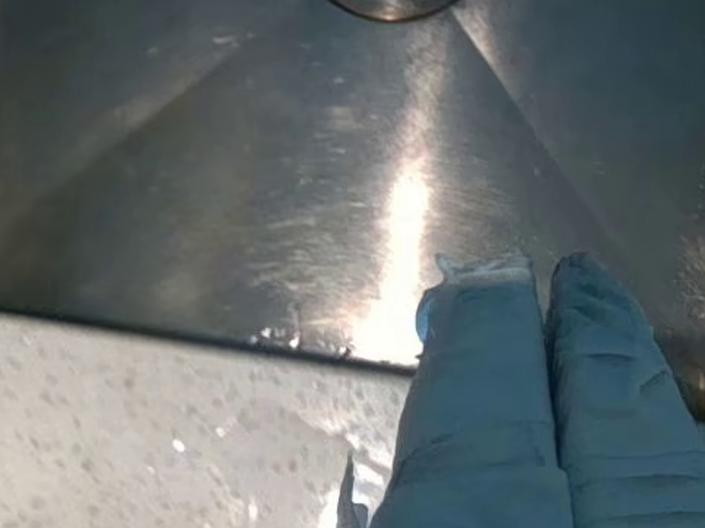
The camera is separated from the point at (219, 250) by 56 cm.
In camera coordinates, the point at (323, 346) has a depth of 54 cm.
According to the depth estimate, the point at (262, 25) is 59 cm from the camera.
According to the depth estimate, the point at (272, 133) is 57 cm from the camera.
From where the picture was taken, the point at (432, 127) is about 56 cm away.
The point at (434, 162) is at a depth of 56 cm.
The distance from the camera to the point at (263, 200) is 57 cm.
